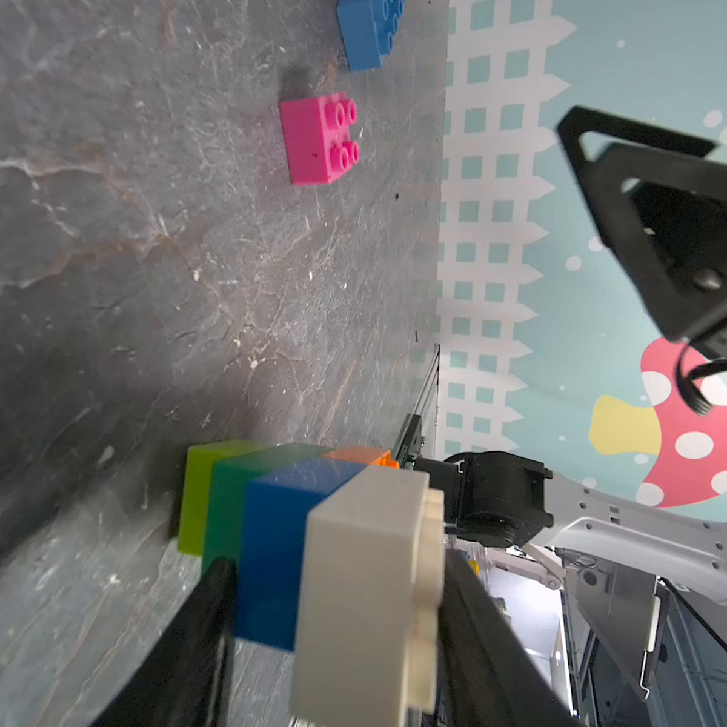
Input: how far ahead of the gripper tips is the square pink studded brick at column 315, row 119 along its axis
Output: 13.1 cm
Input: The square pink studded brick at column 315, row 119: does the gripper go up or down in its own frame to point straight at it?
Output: up
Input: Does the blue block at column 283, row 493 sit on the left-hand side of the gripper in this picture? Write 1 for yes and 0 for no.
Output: 1
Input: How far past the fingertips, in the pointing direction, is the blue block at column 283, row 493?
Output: 1.4 cm
